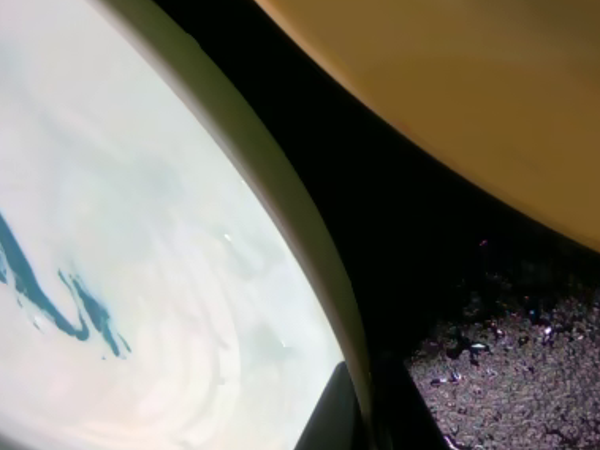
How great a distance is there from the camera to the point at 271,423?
12.2 centimetres

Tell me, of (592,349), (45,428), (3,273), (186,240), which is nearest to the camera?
(592,349)

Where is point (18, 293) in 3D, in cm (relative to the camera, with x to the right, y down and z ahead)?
(-7.2, 1.8, 14.1)

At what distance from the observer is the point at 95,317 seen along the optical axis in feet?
0.431

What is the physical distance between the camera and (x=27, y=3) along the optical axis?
3.48 inches

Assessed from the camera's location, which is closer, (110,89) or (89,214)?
(110,89)

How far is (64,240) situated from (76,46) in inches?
1.90

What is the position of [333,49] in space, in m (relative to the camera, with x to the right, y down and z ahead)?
(0.003, -0.017, 0.051)

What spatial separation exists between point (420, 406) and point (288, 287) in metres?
0.034

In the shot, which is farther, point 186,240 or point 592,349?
point 186,240

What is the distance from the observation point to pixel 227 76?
0.275 feet

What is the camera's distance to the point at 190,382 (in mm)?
128

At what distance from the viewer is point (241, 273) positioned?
102mm

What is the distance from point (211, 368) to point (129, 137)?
0.056 metres

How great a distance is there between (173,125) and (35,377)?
110mm

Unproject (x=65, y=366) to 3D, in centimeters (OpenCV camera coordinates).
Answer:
(-6.4, 3.9, 15.0)

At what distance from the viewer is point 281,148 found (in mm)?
87

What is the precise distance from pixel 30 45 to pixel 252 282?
0.057 metres

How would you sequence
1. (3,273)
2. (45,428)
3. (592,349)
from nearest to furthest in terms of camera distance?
(592,349)
(3,273)
(45,428)

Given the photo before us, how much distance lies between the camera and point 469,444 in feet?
0.351

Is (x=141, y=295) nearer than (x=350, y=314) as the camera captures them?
No

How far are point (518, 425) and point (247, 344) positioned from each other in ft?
0.189

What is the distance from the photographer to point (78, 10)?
0.276ft
